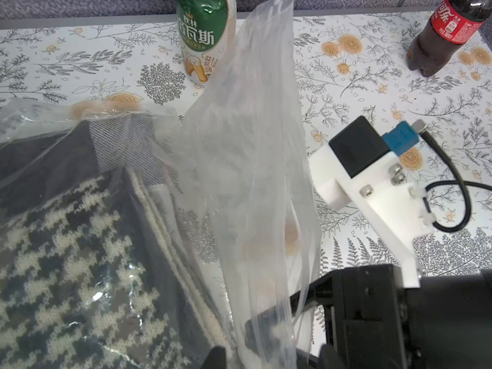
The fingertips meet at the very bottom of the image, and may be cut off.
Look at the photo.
**Question:** How much space is there between your fingertips and the houndstooth scarf at (17, 297) (inches)?
**Answer:** about 6.8 inches

